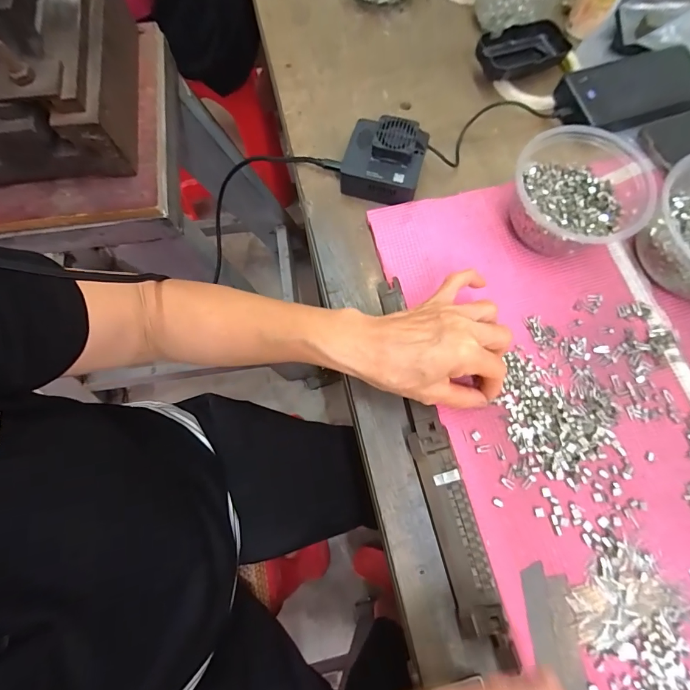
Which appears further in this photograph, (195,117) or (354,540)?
(354,540)

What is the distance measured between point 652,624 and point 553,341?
22.4 centimetres

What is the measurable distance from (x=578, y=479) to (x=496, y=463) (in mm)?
65

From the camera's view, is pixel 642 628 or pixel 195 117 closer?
pixel 642 628

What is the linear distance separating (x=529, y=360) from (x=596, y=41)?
415 millimetres

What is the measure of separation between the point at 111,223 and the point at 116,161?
7.0 centimetres

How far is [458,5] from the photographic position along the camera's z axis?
474 mm

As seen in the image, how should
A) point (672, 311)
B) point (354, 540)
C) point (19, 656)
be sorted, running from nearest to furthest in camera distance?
1. point (19, 656)
2. point (672, 311)
3. point (354, 540)

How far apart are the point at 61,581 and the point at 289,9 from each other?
1.985ft

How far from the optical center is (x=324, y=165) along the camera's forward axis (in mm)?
402

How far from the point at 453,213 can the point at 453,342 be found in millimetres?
174

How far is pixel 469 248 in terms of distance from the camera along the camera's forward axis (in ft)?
1.218

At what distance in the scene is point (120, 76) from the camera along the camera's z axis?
455mm

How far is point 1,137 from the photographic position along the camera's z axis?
37.7cm

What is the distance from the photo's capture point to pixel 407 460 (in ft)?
1.081

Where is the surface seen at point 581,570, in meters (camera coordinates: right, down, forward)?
(0.182, 0.174, 0.294)

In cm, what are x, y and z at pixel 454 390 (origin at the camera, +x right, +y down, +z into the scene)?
(8.5, 3.6, 29.8)

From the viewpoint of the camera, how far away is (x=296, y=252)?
1.147 meters

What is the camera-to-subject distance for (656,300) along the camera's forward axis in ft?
1.171

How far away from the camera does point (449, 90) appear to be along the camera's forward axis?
0.441m

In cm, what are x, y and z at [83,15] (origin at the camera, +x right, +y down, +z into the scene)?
(-27.3, -34.3, 39.7)

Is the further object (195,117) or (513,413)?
(195,117)

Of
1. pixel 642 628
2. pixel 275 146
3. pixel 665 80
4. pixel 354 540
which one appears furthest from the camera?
pixel 275 146
